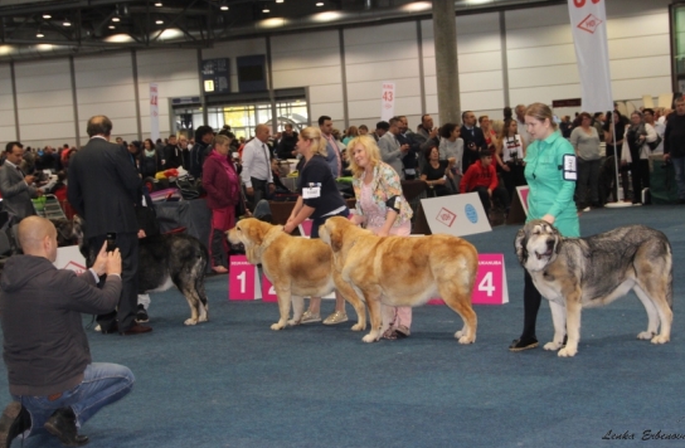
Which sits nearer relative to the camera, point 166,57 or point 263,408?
point 263,408

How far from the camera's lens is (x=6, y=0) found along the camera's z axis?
21510mm

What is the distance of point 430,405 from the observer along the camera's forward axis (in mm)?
4794

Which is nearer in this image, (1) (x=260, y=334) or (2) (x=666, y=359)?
(2) (x=666, y=359)

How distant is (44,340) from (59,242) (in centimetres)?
601

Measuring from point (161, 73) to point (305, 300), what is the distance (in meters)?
25.1

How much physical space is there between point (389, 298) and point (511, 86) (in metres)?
21.8

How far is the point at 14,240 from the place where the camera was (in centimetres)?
1064

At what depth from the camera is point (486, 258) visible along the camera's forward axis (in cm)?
767

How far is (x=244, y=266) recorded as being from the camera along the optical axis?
8900 mm

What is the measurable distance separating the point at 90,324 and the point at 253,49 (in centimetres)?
2354

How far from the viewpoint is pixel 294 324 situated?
7.44 m

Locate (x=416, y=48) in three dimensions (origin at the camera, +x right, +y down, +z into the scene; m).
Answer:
(2.29, -5.46, 28.15)

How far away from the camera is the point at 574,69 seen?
86.0ft

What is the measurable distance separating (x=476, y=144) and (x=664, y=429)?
11603mm

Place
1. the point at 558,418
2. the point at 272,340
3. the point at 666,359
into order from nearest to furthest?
the point at 558,418 → the point at 666,359 → the point at 272,340

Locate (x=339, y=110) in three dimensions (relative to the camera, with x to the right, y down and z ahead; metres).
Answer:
(-0.10, -3.72, 29.65)

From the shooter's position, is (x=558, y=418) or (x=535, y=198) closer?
(x=558, y=418)

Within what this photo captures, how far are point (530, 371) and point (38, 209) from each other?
10.9 metres

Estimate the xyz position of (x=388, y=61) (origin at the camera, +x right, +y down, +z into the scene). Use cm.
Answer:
(145, -516, 2866)

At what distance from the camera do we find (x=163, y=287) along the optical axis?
7.86m

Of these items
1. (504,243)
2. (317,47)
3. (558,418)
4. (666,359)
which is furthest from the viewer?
(317,47)

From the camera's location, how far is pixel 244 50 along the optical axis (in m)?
30.8
